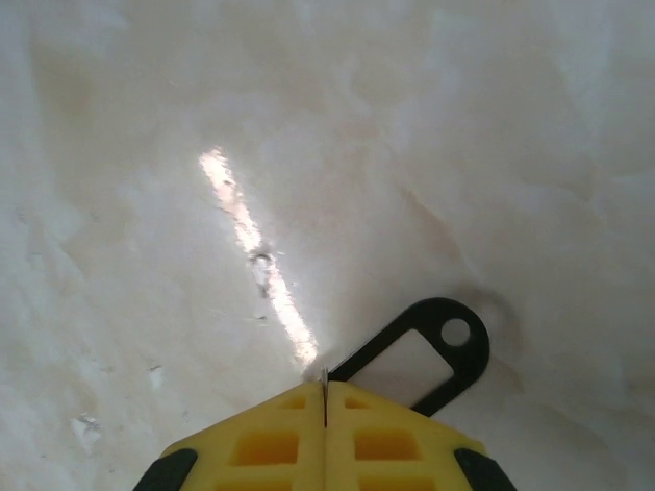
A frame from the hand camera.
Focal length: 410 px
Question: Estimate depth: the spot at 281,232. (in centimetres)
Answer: 10.9

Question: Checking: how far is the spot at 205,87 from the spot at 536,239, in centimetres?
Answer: 8.9

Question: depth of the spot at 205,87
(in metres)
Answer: 0.106

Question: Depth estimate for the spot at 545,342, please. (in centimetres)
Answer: 9.7

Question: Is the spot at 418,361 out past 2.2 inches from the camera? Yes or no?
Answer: yes

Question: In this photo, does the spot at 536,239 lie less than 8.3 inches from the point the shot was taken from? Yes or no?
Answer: yes

